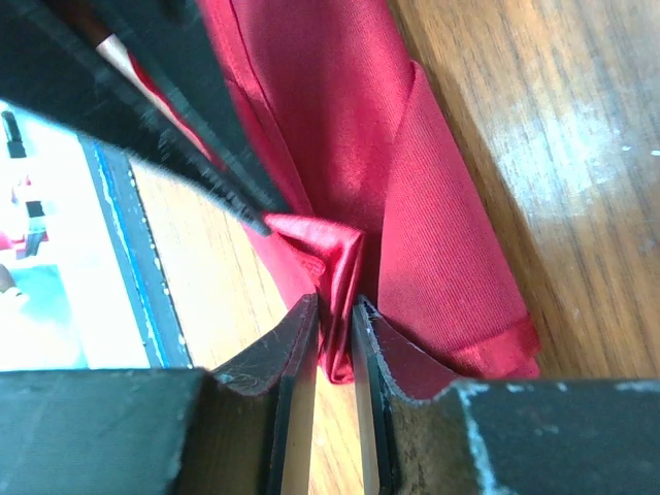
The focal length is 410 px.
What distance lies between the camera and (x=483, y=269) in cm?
9.9

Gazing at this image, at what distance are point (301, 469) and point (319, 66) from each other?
0.113 meters

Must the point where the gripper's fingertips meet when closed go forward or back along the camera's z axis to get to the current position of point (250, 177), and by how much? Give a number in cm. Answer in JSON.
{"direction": "back", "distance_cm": 3.1}

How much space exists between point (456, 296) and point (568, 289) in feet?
0.091

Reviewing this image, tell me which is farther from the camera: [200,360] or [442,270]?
[200,360]

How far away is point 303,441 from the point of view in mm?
84

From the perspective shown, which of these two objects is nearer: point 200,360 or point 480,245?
point 480,245

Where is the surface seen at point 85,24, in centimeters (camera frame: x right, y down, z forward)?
(-4.5, -4.1, 7.1)

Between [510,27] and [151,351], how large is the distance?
1.311 ft

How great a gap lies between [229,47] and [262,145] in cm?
4.0

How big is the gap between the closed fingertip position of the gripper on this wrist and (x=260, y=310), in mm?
83

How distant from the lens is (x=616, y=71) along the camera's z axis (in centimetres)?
8.2

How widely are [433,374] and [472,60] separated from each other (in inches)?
3.09

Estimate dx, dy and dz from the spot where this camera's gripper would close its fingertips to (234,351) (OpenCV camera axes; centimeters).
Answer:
(-6.5, 4.4, 11.0)

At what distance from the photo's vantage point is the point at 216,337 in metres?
0.278

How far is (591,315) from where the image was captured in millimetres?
96

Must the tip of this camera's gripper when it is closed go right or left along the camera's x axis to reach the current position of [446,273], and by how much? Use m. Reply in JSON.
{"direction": "right", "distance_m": 0.028}

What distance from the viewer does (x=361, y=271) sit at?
0.133 m

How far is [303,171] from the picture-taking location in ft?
0.476

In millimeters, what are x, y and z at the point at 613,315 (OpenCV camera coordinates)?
(64, 14, 93)

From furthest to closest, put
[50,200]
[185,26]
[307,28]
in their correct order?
1. [50,200]
2. [307,28]
3. [185,26]

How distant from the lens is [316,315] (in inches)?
4.85

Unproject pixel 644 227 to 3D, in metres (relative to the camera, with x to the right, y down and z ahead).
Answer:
(0.064, -0.006, 0.084)

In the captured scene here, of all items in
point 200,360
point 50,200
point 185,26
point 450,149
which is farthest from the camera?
point 50,200

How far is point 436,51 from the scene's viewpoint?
10.9 centimetres

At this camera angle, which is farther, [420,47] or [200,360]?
[200,360]

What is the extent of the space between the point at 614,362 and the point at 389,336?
0.053 meters
